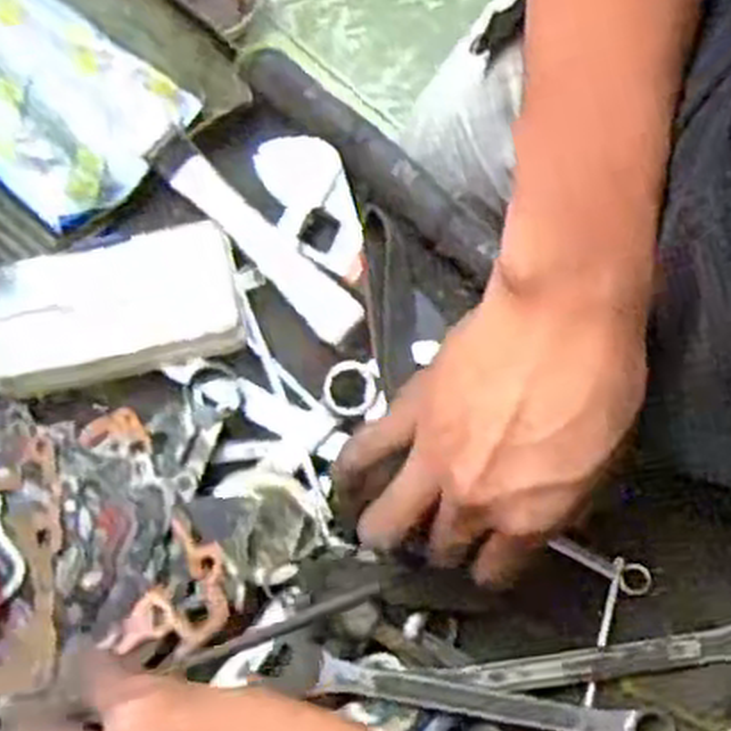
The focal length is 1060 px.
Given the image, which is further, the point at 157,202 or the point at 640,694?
the point at 157,202

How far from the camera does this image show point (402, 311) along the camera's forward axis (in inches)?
20.82

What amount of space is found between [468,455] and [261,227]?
205 millimetres

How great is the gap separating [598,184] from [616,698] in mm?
248

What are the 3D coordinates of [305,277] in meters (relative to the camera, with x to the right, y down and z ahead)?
(-0.030, -0.044, 0.534)

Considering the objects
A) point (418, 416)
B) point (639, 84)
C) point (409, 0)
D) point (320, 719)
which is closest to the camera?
point (320, 719)

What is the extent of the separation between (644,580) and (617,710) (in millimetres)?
63

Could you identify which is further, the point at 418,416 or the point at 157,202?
the point at 157,202

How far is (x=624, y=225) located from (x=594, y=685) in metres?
0.226

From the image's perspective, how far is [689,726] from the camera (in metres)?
0.477

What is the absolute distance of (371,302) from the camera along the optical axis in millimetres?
531

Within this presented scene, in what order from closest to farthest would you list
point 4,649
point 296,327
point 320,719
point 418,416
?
point 320,719 < point 418,416 < point 4,649 < point 296,327

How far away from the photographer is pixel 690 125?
359 mm

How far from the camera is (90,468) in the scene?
0.492 m

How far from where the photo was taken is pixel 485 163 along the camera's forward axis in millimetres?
600

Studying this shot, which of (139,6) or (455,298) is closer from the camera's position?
(455,298)

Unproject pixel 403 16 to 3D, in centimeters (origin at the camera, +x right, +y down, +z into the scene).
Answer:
(5.1, -46.0, 142.4)

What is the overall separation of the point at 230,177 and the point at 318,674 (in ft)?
0.846

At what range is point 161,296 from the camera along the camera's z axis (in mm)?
518

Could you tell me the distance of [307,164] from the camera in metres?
0.555

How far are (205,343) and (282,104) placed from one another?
13.8 cm

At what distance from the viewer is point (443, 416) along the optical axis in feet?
1.319

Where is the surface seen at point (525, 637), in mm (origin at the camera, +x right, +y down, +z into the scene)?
(76, 129, 495)
